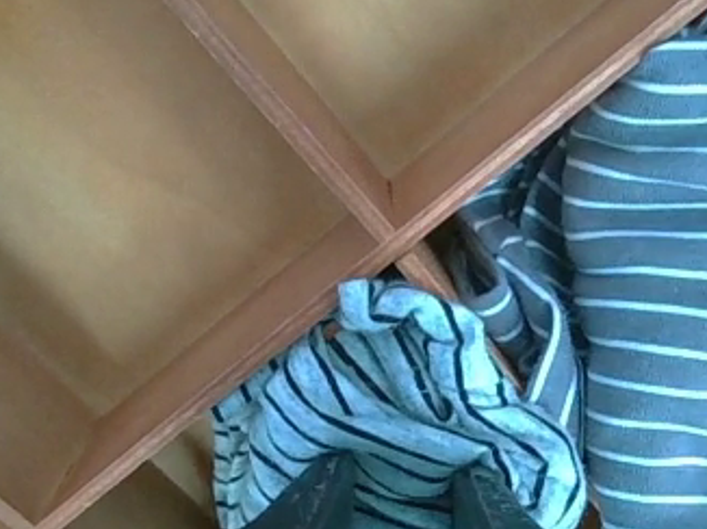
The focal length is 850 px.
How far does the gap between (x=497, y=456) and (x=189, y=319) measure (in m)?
0.080

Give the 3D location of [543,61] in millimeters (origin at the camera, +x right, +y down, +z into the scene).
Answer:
(35, -37, 157)

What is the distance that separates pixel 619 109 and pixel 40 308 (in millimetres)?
125

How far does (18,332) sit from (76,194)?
0.113 ft

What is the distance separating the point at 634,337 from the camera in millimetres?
132

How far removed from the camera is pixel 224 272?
0.181 metres

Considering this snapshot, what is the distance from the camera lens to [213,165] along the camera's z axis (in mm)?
174

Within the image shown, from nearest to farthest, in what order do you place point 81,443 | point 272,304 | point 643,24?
1. point 643,24
2. point 272,304
3. point 81,443

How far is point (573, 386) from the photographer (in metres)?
0.137

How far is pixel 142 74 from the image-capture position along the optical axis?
0.169m

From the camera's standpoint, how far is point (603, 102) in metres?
0.130

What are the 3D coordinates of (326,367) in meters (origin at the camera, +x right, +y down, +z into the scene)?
(-0.004, 0.017, 0.136)

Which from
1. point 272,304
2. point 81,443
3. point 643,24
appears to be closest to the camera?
point 643,24

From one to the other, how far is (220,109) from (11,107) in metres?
0.040

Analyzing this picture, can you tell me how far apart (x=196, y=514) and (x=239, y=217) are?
72 mm

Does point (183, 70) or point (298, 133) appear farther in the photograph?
point (183, 70)

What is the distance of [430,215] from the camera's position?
132mm

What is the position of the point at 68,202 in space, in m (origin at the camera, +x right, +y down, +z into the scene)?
(-0.058, -0.012, 0.177)

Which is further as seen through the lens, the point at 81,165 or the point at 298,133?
the point at 81,165

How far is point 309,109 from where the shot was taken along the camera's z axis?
0.146 meters

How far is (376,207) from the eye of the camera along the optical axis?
0.135 m

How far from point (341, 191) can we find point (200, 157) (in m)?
0.051

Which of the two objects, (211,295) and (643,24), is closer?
(643,24)
